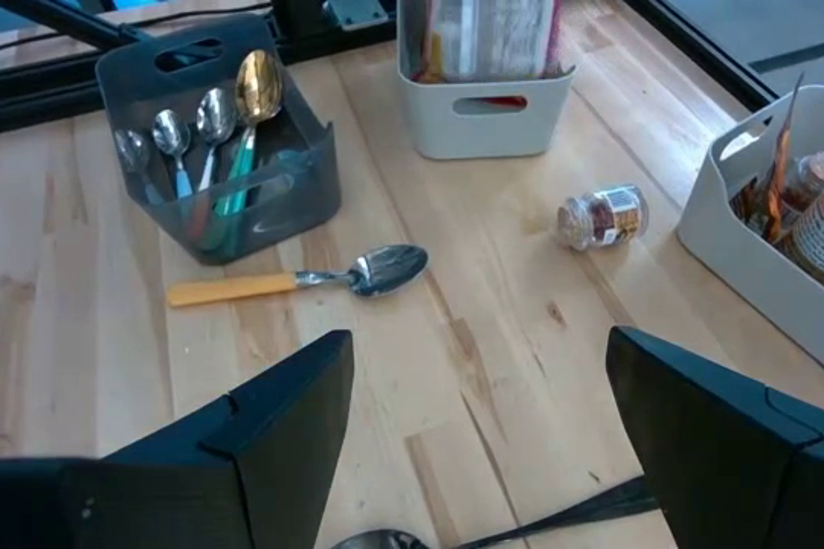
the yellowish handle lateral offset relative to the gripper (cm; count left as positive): 16.5
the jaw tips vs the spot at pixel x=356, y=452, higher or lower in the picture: higher
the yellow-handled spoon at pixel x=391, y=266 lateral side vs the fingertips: left
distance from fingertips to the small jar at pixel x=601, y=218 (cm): 27.0
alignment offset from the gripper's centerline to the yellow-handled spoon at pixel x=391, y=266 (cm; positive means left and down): [4.9, 6.5]
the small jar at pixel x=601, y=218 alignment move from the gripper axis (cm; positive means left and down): [-10.1, 3.3]
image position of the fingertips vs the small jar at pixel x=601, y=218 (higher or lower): lower
